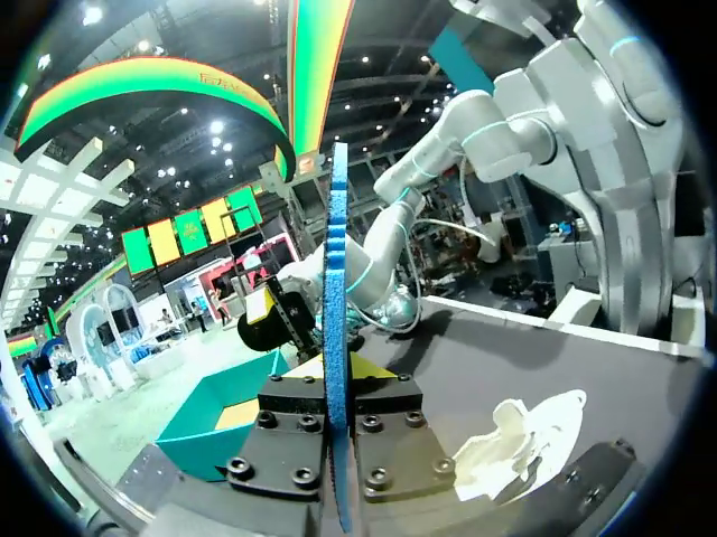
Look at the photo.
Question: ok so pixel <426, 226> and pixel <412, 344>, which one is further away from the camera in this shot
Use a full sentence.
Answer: When pixel <426, 226> and pixel <412, 344> are compared by camera distance, the farther is pixel <426, 226>.

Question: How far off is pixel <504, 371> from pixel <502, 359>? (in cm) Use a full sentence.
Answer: Measured point to point, pixel <502, 359> and pixel <504, 371> are 4.5 cm apart.

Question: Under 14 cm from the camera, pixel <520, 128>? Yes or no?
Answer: no

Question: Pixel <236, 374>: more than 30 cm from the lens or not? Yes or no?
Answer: yes

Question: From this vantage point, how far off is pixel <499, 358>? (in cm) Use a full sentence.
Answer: Looking through the camera, pixel <499, 358> is about 42.9 cm away.

